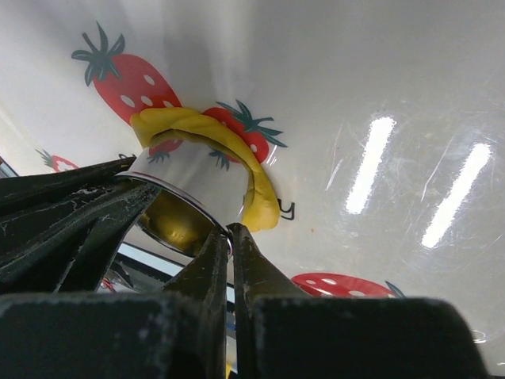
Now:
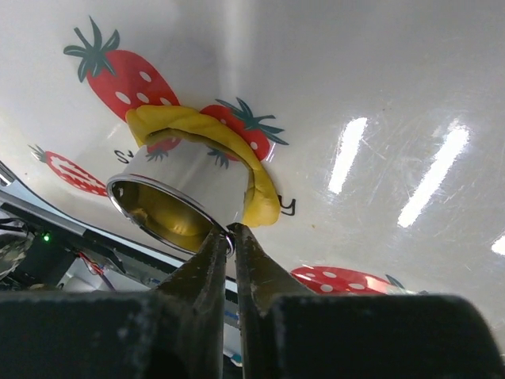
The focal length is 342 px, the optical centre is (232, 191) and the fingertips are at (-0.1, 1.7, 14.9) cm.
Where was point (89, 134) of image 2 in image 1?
[94, 138]
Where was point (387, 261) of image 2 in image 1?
[386, 267]
